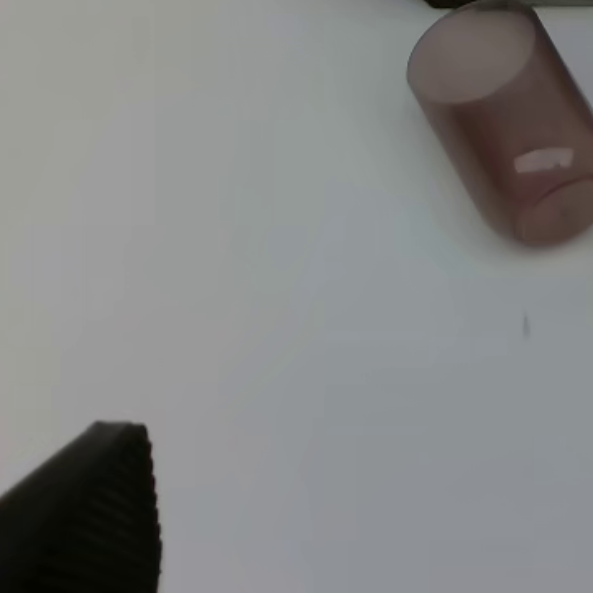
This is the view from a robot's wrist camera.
Along the tool axis, the cup sits beyond the tool tip by 28 cm.
In the left-right direction, the cup is displaced from the claw by 3 cm right.
